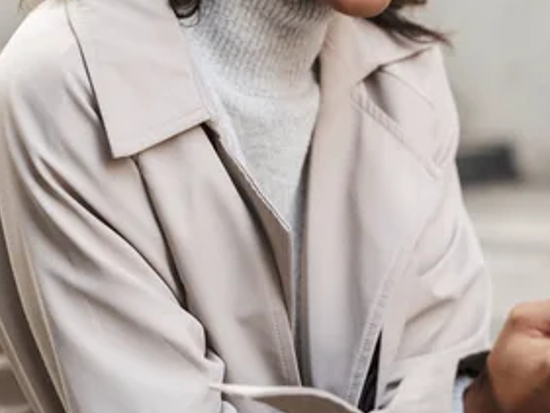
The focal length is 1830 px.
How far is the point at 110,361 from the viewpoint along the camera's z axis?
5.56ft

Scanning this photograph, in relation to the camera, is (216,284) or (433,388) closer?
(433,388)

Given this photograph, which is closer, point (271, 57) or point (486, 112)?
point (271, 57)

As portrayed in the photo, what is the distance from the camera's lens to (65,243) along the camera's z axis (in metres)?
1.73

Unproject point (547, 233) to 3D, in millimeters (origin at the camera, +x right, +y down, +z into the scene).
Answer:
(907, 92, 6072)

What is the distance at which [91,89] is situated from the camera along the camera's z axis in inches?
70.0

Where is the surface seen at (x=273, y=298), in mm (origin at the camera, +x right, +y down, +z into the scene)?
(-2, 94, 1872)

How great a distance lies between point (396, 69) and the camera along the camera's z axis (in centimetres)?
208

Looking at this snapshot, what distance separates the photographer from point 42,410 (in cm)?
180

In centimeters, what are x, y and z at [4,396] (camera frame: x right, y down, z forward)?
(-28, 19, 188)

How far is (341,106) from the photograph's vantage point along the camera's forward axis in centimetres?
200

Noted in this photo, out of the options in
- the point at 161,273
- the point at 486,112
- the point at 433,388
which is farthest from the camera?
the point at 486,112

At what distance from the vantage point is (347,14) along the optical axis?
193 cm

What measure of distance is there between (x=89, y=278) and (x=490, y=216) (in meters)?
4.93

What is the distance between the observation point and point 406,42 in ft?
6.96

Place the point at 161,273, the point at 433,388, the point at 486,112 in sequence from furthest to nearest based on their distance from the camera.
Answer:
1. the point at 486,112
2. the point at 161,273
3. the point at 433,388

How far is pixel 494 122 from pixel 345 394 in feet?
18.9

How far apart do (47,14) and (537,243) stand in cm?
420

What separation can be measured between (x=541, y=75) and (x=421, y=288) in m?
5.50

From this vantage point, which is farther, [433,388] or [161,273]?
[161,273]

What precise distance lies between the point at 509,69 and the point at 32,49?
5.88 meters

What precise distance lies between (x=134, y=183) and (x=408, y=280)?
0.36 metres

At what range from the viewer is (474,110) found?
25.2 feet
